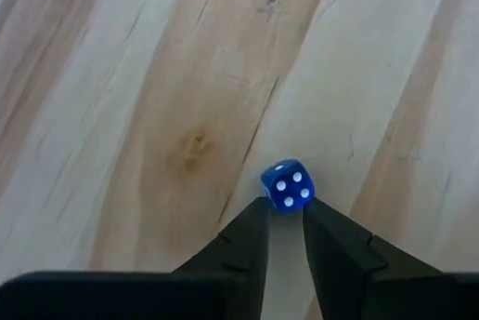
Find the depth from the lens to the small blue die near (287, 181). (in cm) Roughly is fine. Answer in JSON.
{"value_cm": 10}
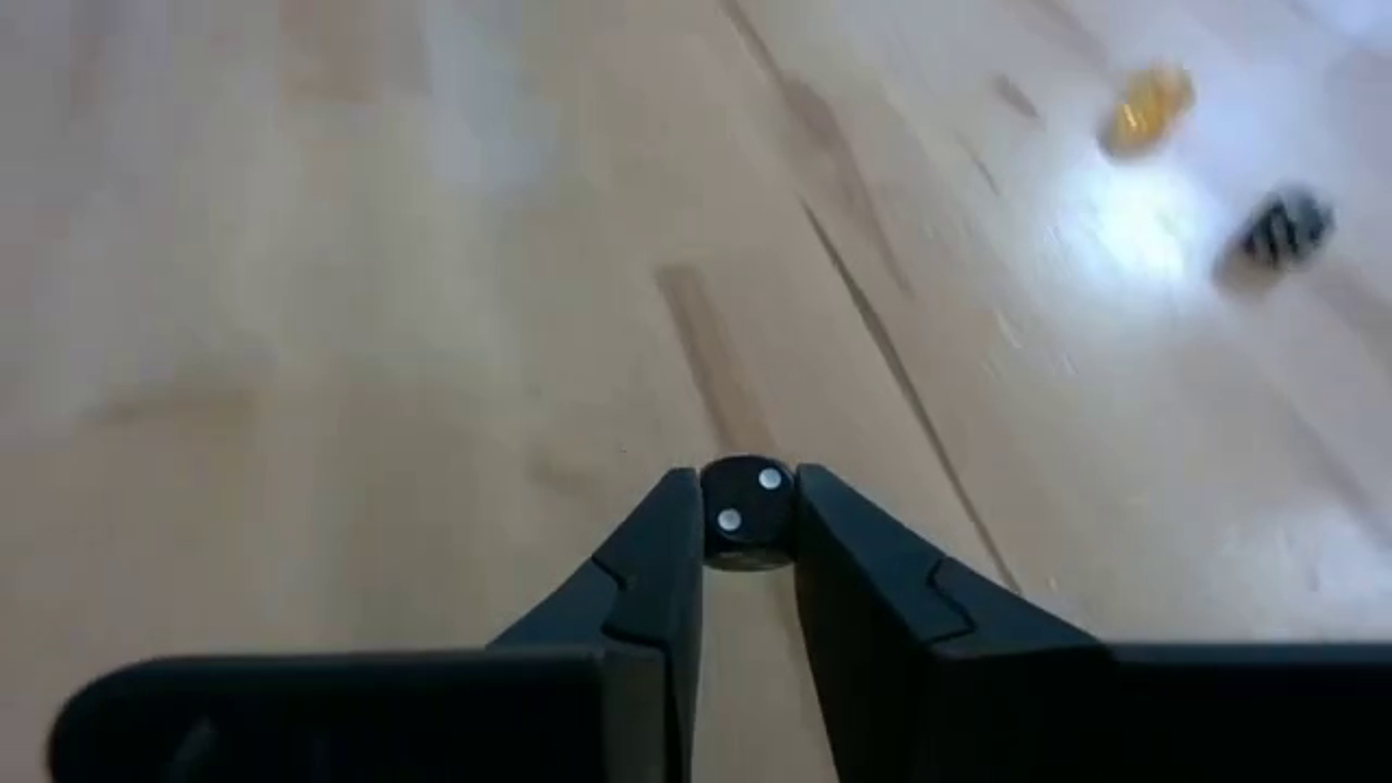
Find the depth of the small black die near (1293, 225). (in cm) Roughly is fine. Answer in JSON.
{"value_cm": 18}
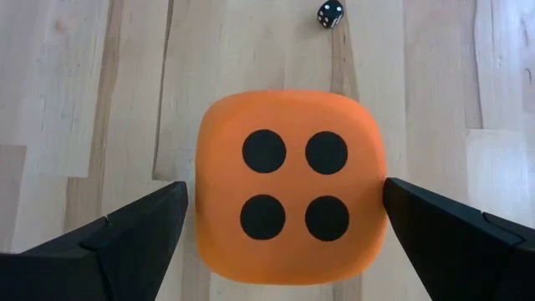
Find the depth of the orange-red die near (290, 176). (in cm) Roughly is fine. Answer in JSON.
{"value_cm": 11}
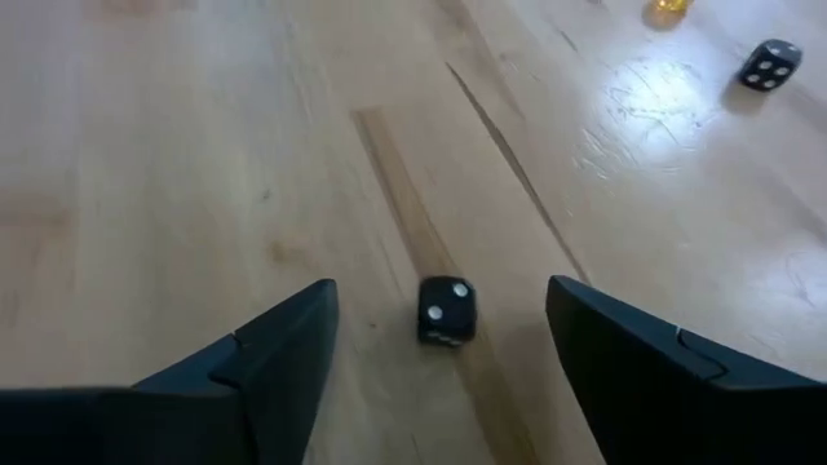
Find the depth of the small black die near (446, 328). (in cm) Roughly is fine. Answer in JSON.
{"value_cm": 10}
